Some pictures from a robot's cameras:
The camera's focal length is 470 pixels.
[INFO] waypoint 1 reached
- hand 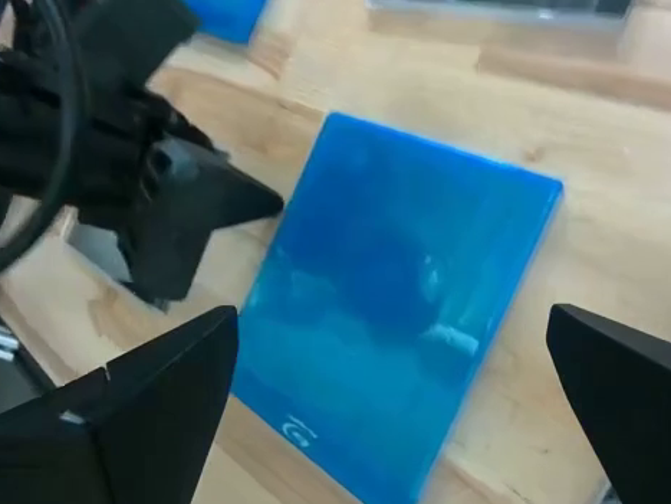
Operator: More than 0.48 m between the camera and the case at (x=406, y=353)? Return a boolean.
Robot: false
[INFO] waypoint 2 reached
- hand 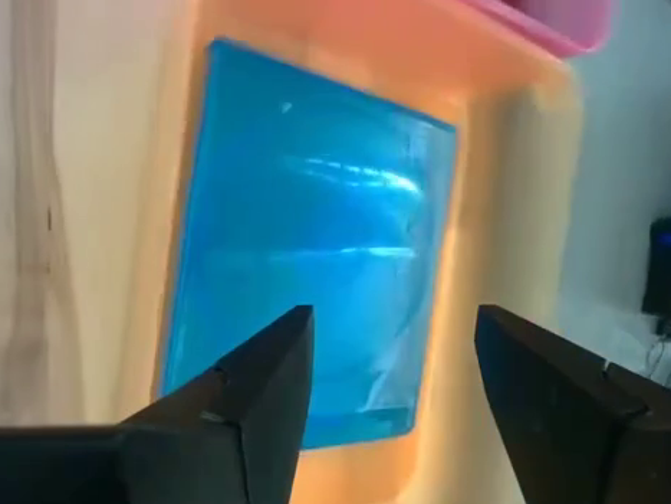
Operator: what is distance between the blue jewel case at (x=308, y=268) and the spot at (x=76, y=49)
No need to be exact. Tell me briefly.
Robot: Roughly 0.12 m.
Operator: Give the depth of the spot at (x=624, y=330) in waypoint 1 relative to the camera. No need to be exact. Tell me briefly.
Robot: Estimated at 0.09 m.
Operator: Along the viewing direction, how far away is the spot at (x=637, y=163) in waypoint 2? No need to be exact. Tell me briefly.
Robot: Roughly 1.99 m.
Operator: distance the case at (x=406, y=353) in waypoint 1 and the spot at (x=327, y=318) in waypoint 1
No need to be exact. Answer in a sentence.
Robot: They're about 0.05 m apart.
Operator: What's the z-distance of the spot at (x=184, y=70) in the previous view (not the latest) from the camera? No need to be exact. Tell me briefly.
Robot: Around 0.36 m.
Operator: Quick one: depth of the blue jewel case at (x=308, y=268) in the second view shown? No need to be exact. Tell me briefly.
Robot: Depth: 0.22 m.
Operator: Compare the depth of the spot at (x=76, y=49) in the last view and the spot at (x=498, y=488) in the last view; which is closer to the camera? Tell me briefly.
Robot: The spot at (x=76, y=49) in the last view, it seems.
